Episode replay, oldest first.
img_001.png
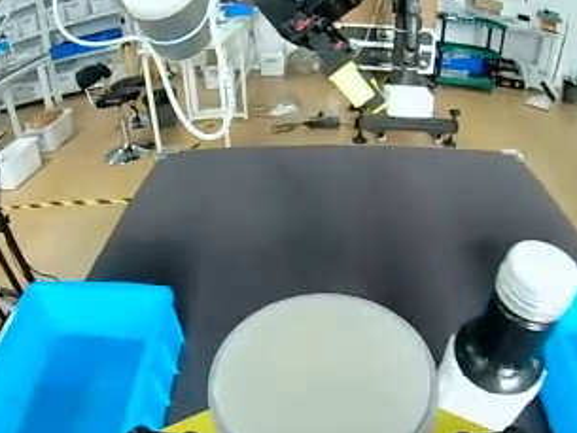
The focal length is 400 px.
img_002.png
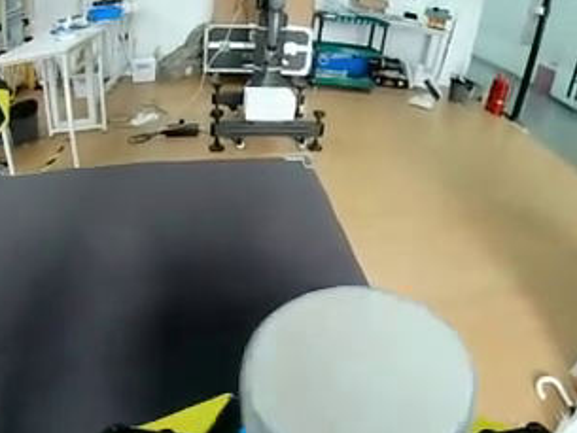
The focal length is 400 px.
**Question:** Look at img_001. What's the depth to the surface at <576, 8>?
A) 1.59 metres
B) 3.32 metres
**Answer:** B)

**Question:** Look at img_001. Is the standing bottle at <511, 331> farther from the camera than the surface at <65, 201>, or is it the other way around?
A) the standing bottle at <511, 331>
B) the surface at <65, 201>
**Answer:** B)

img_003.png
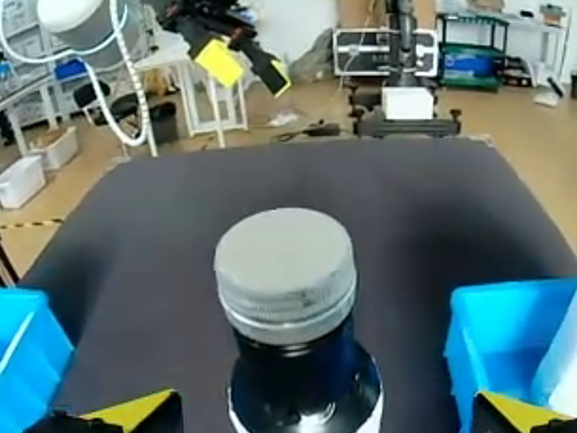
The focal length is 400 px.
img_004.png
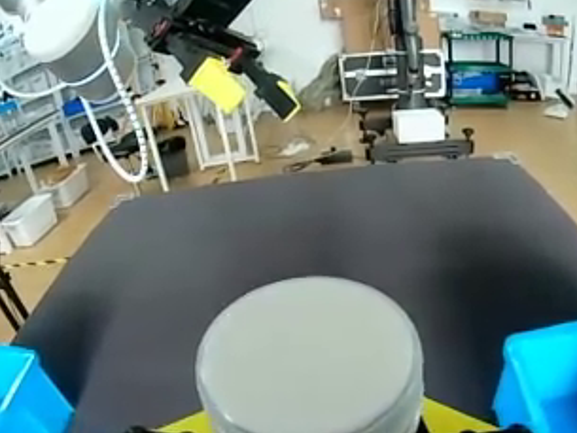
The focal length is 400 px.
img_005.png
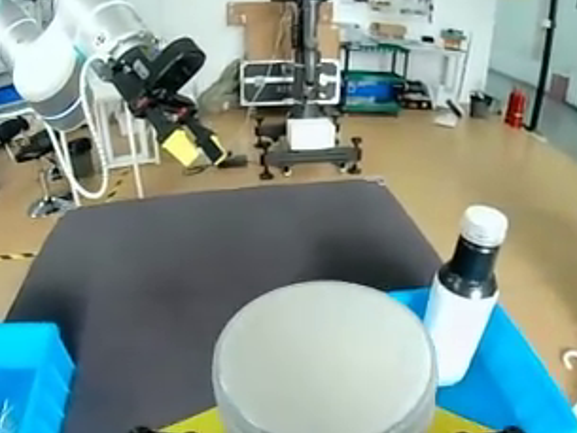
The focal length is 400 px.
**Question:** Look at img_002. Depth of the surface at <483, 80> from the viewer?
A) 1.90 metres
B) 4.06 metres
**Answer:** B)

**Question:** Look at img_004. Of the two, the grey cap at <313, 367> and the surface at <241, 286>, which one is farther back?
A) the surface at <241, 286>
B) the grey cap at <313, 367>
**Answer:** A)

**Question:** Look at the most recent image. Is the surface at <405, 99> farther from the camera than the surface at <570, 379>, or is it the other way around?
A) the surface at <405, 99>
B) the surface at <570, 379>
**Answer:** A)

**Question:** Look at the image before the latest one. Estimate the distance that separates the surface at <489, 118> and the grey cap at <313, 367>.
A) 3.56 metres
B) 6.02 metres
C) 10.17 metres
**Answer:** A)

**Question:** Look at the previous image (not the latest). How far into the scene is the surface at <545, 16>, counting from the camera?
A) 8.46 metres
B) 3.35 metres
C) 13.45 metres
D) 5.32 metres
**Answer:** B)

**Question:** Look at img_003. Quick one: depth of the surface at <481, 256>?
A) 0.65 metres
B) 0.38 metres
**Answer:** B)

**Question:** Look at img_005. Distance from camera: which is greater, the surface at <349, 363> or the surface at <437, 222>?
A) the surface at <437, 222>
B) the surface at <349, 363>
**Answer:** A)

